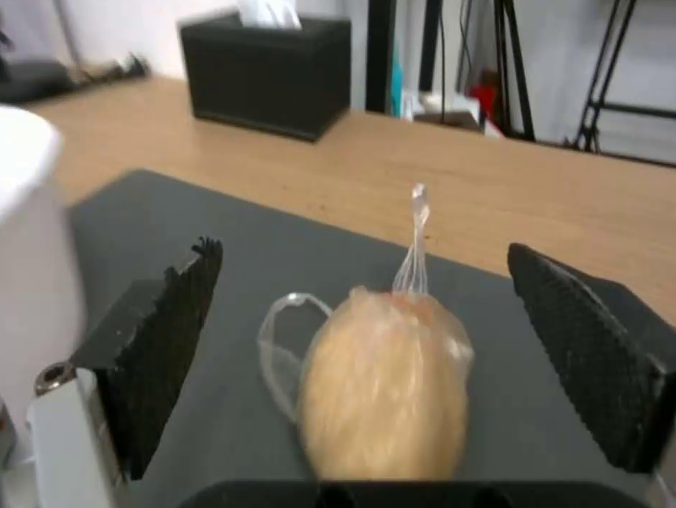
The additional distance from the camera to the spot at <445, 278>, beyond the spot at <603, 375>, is 18 centimetres.
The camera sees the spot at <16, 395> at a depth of 18 centimetres.
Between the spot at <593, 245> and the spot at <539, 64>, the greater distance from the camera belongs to the spot at <539, 64>.
